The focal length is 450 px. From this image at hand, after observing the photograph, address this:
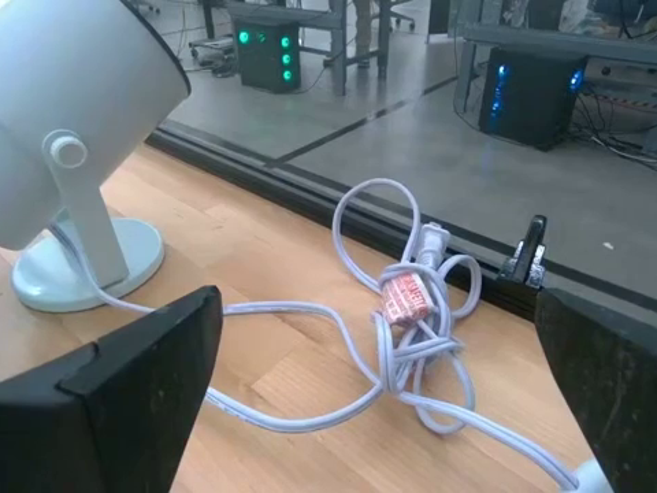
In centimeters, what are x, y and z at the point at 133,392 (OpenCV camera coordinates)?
(-3.2, 2.4, 7.4)

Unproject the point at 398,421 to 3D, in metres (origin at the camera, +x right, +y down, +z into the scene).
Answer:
(0.036, 0.089, 0.225)

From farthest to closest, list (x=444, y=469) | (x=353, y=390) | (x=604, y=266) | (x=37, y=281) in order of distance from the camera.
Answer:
(x=604, y=266)
(x=37, y=281)
(x=353, y=390)
(x=444, y=469)

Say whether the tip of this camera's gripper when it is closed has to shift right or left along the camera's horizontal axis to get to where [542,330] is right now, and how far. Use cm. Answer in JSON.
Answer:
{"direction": "right", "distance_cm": 3.7}

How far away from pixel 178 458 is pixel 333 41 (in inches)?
144.00

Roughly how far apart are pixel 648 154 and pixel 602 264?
118.0cm

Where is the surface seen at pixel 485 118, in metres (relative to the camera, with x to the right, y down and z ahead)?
(0.980, -0.798, 2.751)

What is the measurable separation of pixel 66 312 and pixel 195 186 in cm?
17.8

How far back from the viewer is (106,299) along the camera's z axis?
29.3 cm

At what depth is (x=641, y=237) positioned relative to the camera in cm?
181.4

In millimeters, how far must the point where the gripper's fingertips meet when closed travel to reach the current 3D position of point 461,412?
115

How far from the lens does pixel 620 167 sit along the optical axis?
2338mm

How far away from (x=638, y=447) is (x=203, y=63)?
4.091 metres

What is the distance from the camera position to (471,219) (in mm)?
1960

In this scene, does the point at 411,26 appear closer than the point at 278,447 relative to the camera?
No

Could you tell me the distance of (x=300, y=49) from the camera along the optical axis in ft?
10.961

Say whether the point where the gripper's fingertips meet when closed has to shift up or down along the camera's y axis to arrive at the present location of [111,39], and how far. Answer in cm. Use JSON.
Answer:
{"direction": "up", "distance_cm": 13.5}

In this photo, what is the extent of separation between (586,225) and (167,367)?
2.158 meters

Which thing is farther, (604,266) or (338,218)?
(604,266)

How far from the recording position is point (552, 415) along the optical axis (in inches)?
8.88

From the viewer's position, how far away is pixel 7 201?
0.819 feet

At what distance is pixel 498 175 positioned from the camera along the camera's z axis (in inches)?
90.19

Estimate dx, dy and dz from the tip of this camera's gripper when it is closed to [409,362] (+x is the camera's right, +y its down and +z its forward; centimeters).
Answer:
(2.7, 3.8, 10.7)

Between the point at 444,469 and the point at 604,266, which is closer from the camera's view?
the point at 444,469

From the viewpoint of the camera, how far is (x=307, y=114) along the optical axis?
10.013 feet

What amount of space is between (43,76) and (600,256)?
75.93 inches

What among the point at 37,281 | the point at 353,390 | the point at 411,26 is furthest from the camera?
the point at 411,26
